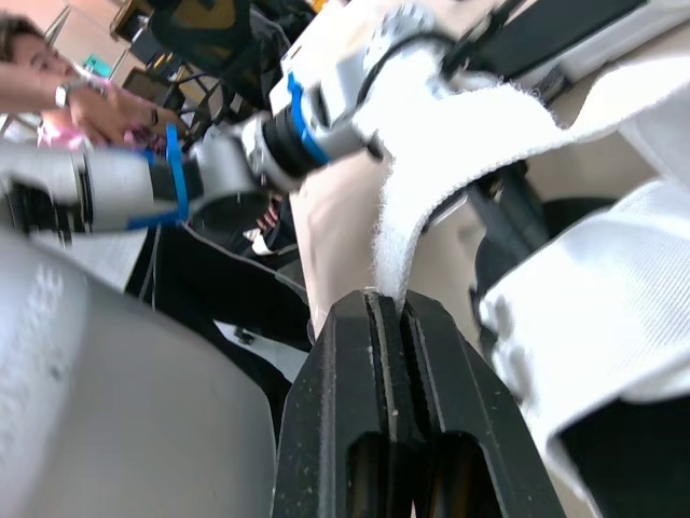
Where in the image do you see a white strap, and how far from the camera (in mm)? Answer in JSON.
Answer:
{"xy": [431, 183], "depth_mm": 76}

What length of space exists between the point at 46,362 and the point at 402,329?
21.7 centimetres

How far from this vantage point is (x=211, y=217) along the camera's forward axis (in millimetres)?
347

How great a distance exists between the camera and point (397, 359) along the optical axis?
66mm

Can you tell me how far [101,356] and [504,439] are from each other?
24.1 cm

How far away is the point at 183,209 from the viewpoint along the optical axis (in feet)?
1.075

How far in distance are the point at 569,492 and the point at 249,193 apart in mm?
275

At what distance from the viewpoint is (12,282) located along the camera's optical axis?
22.4cm

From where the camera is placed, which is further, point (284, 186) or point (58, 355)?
point (284, 186)

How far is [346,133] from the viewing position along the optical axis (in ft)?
0.969

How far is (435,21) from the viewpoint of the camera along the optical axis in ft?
0.833

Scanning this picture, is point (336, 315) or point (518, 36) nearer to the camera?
point (336, 315)

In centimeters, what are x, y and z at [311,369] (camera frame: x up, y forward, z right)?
(-1.7, 6.4, -0.5)

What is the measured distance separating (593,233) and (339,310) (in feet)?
0.461

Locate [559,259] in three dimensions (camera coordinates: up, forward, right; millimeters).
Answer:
(0, 177, 90)

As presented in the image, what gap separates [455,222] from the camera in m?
0.273

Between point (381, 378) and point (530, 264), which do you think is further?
point (530, 264)

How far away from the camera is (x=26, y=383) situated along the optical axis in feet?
0.660
